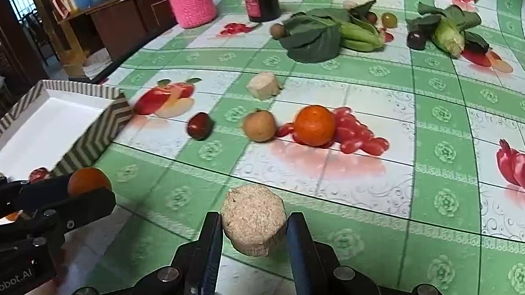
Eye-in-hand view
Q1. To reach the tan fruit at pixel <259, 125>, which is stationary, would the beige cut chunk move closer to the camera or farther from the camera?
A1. farther

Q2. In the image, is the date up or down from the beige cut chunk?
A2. up

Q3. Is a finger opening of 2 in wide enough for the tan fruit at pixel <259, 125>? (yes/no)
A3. yes

